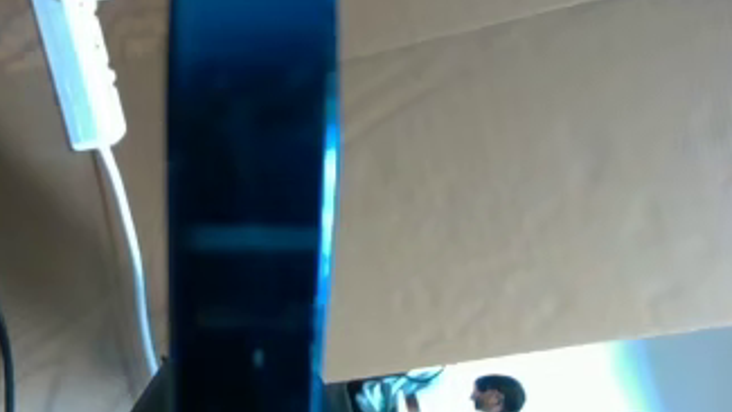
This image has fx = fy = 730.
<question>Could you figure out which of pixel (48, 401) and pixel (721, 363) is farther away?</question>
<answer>Pixel (721, 363).</answer>
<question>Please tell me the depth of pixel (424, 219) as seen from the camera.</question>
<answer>955 mm.</answer>
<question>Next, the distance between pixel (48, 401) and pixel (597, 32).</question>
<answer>722 mm.</answer>
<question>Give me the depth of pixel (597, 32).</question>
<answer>882 mm.</answer>
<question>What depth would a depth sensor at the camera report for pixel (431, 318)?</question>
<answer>988 mm.</answer>
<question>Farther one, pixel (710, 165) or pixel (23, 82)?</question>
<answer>Pixel (710, 165).</answer>
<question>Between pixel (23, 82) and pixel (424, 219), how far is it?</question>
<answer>597 mm.</answer>
